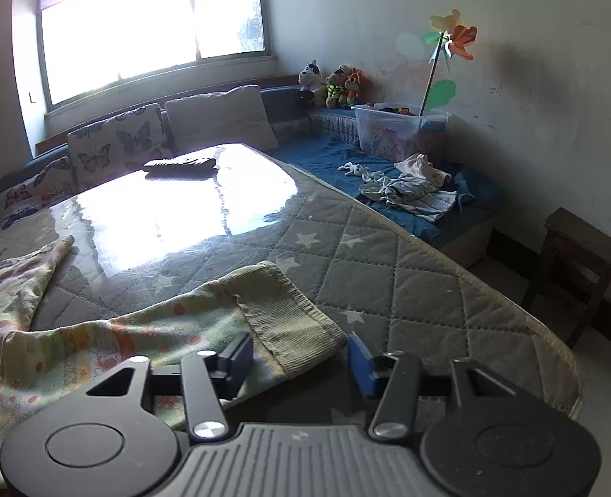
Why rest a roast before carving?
Resting lets the juices settle back into the meat, so less runs out when it's cut.

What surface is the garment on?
A table with a grey quilted, star-patterned cover

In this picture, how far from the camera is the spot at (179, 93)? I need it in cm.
210.2

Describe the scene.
A pastel patterned garment lies on a covered table in front of a black gripper, with a dark remote further back. Behind the table are cushions under a bright window, along with plush toys, a plastic box, a colorful pinwheel and a pile of clothes. A dark wooden stool stands at the right.

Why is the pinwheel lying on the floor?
The pinwheel isn't on the floor; it stands upright by the plastic box near the wall.

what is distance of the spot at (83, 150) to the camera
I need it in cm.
137.9

